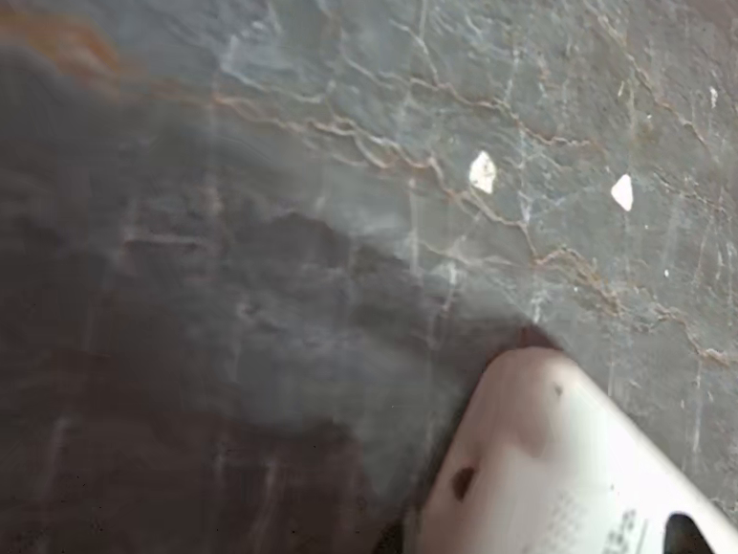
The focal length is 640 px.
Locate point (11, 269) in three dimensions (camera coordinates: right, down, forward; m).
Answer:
(-0.037, -0.002, 0.084)

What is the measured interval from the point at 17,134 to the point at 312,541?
0.06 meters

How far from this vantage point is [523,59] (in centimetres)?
12.8

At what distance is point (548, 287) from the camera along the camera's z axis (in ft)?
0.44

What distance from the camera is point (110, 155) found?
88 mm

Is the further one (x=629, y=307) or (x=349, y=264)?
(x=629, y=307)

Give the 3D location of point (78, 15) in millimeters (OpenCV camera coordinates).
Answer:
(-33, -30, 85)

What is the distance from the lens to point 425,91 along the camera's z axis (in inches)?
4.48

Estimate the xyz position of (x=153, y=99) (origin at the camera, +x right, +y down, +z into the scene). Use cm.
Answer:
(-2.6, -2.2, 9.0)

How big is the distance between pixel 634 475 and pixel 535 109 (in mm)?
72

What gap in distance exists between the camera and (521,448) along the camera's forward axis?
11.3 cm

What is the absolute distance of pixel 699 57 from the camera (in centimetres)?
17.0

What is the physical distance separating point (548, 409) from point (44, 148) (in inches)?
3.28

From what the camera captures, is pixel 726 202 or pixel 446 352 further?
pixel 726 202

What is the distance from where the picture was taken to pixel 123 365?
3.56 inches

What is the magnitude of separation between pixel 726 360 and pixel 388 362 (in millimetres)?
124

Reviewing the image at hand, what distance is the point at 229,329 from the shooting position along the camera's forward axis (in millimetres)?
97

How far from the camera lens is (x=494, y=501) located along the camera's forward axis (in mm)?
109

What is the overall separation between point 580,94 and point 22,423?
11.3cm

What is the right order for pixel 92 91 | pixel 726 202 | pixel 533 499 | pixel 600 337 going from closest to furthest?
1. pixel 92 91
2. pixel 533 499
3. pixel 600 337
4. pixel 726 202

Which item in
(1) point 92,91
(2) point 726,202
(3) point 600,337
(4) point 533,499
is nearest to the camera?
(1) point 92,91

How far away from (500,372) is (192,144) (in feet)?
0.21
